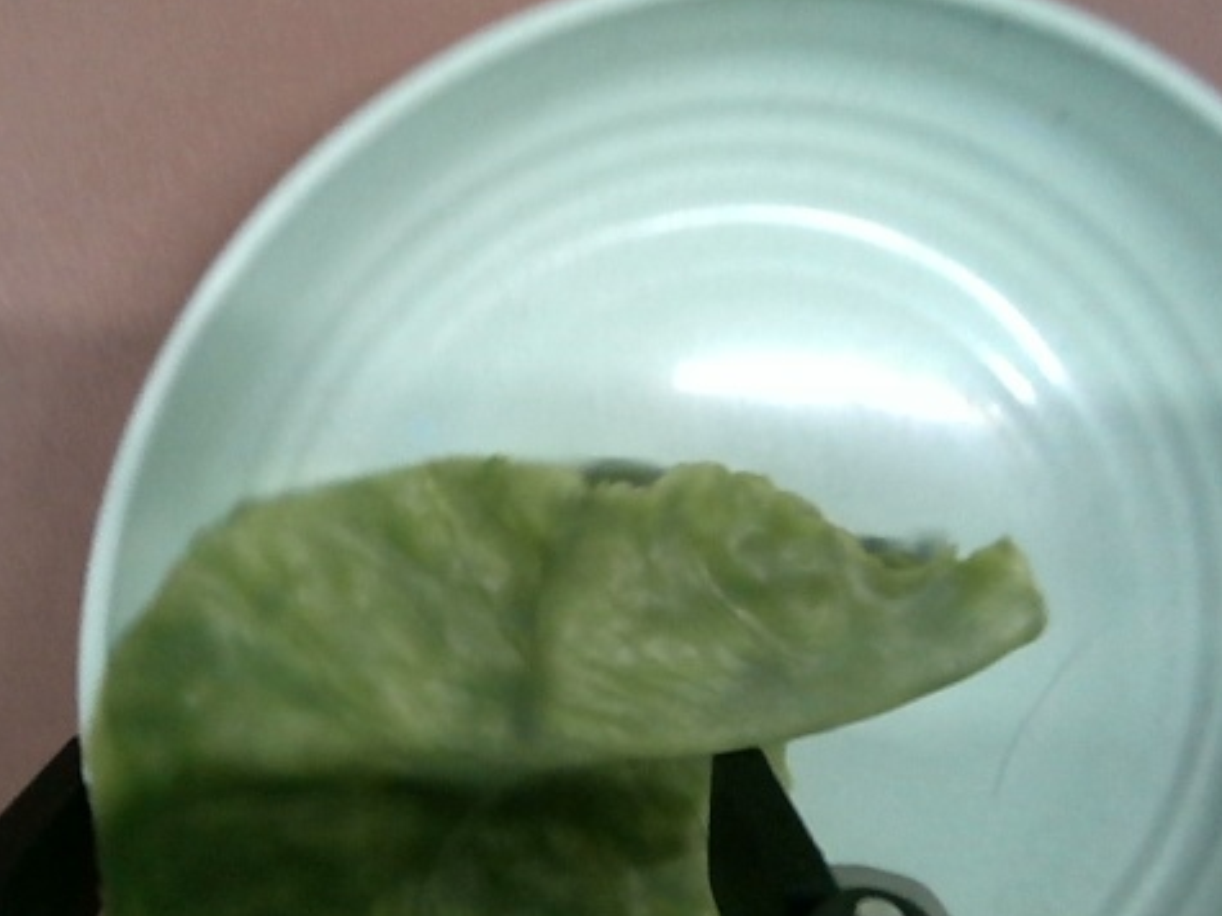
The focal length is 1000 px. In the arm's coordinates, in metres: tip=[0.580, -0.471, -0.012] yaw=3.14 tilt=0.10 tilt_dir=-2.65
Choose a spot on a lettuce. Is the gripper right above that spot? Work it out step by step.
Lettuce: pixel (497, 762)
Spot straight below the gripper: (418, 792)
Gap right in the picture ≈ 0.012 m
Gap up in the picture ≈ 0.009 m
Picture right, in the arm's axes = (cos(yaw), sin(yaw)) = (cos(3.14), sin(3.14)) = (-1.000, 0.002)
Picture up, in the arm's axes = (-sin(yaw), cos(yaw)) = (-0.002, -1.000)
Move = gap right × picture right + gap up × picture up = 0.012 × (-1.000, 0.002) + 0.009 × (-0.002, -1.000) = (-0.012, -0.009) m
Goal = tip + move = (0.580, -0.471) + (-0.012, -0.009) = (0.568, -0.480) m
Distance to move = √((-0.012)² + (-0.009)²) = 0.015 m
Lined up (within 0.02 m)? 0.015 < 0.02, so yes
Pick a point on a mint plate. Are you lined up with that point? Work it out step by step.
Mint plate: pixel (886, 225)
Spot straight below the gripper: (418, 792)
Gap right in the picture ≈ 0.078 m
Gap up in the picture ≈ 0.091 m
Picture right, in the arm's axes = (cos(yaw), sin(yaw)) = (cos(3.14), sin(3.14)) = (-1.000, 0.002)
Picture up, in the arm's axes = (-sin(yaw), cos(yaw)) = (-0.002, -1.000)
Move = gap right × picture right + gap up × picture up = 0.078 × (-1.000, 0.002) + 0.091 × (-0.002, -1.000) = (-0.078, -0.091) m
Goal = tip + move = (0.580, -0.471) + (-0.078, -0.091) = (0.502, -0.562) m
Distance to move = √((-0.078)² + (-0.091)²) = 0.120 m
Lined up (within 0.02 m)? 0.120 ≥ 0.02, so no
